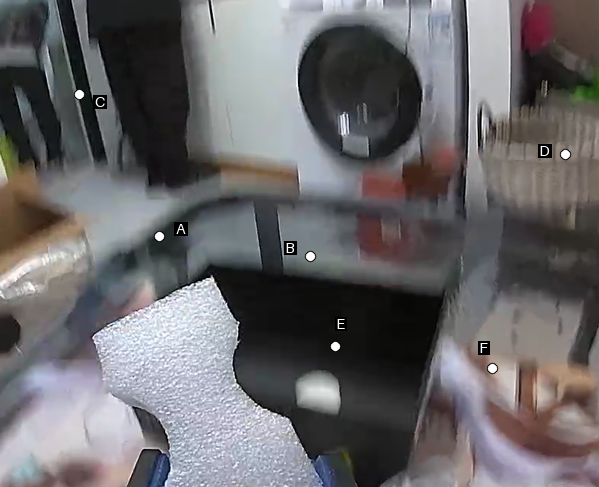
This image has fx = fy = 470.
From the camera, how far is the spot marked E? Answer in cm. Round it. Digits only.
33
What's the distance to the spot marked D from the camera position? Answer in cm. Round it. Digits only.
94
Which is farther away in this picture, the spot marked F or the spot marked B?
spot marked B
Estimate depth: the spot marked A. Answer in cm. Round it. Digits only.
59
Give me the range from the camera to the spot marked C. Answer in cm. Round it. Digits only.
221
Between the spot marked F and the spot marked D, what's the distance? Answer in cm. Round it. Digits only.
84
